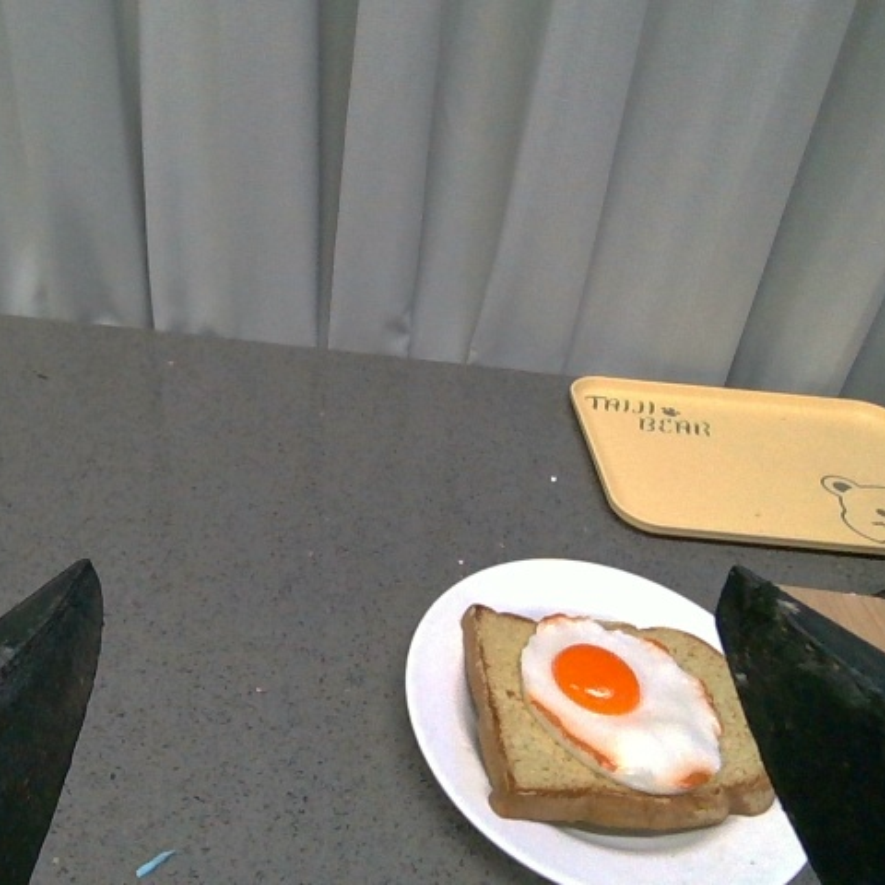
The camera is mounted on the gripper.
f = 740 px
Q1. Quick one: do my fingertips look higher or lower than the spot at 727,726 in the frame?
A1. higher

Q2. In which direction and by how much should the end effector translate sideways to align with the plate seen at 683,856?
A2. 13.9cm to the right

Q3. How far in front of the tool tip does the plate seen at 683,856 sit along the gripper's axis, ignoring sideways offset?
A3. 10.6cm

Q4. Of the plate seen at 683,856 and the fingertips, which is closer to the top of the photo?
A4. the fingertips

